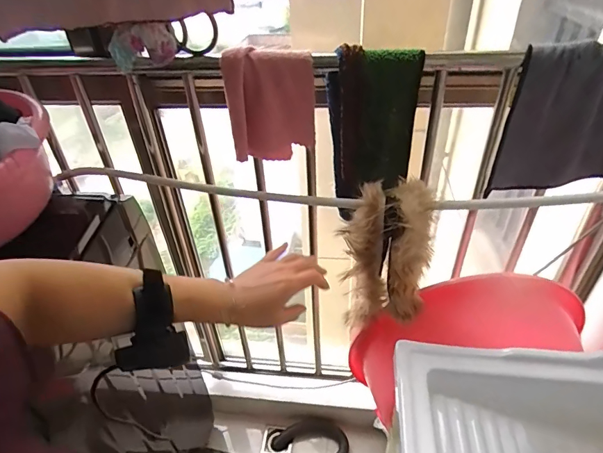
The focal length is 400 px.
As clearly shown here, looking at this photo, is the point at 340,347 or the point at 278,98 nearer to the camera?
the point at 278,98

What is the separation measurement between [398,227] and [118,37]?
636 mm

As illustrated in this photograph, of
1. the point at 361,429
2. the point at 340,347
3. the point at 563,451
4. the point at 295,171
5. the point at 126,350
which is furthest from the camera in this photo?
the point at 340,347

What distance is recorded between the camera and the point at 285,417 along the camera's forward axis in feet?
4.569

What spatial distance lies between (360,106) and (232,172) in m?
1.421

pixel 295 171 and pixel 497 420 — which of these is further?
pixel 295 171

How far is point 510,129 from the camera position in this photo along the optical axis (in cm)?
73.0

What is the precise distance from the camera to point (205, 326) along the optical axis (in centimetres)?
149.1

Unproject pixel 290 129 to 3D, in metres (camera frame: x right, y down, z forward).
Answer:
(-0.024, -0.202, 0.836)

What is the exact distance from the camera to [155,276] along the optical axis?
44.0cm

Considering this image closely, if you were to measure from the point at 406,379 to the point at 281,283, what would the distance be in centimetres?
35.0

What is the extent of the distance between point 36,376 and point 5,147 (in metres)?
0.509

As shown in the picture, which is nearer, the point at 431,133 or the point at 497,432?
the point at 497,432

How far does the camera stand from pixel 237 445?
152.8 centimetres

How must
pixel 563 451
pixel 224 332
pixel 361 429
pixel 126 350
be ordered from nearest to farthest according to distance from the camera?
pixel 126 350 < pixel 563 451 < pixel 361 429 < pixel 224 332

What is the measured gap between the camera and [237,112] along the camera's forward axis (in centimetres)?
79.3

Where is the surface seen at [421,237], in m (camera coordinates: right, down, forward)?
(0.208, 0.020, 0.698)

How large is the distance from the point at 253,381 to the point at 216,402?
0.576 feet

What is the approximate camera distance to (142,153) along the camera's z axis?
3.984 ft

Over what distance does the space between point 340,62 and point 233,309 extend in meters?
0.474

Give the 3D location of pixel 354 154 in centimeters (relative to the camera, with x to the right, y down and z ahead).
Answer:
(11.1, -15.0, 83.8)

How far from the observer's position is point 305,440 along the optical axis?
1396 mm

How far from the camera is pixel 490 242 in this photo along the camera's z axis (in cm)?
228.6
